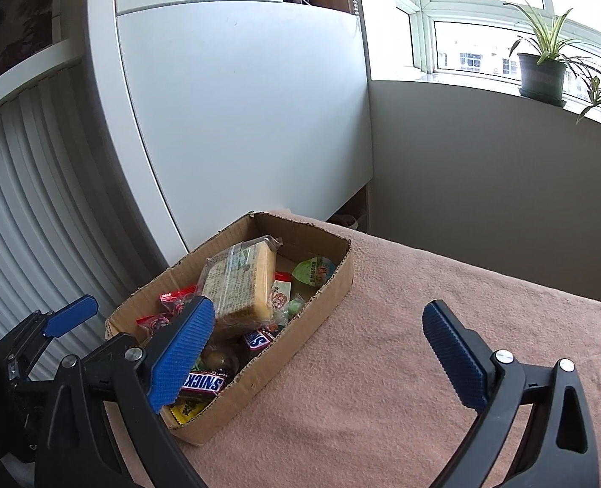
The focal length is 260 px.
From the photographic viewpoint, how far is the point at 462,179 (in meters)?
0.612

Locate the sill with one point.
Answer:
(500, 86)

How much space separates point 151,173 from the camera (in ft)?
0.946

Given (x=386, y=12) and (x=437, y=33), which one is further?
(x=437, y=33)

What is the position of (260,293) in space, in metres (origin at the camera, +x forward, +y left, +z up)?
(0.223, 0.035, -0.043)

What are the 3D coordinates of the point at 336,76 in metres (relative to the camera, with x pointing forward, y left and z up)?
(0.518, -0.079, 0.393)

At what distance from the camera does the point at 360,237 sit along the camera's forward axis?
0.373 metres

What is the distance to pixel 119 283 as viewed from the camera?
0.409 metres

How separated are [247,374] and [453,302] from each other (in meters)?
0.227

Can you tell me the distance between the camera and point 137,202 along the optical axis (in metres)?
0.282

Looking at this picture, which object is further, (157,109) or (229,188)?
(229,188)

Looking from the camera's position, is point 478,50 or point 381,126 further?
point 478,50

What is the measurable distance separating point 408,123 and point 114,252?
30.30 inches

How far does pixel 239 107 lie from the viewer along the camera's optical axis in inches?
14.43

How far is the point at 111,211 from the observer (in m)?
0.363

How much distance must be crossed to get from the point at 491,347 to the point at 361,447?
16.0cm

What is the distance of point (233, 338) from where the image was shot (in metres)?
0.237

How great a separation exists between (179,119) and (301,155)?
0.913 feet
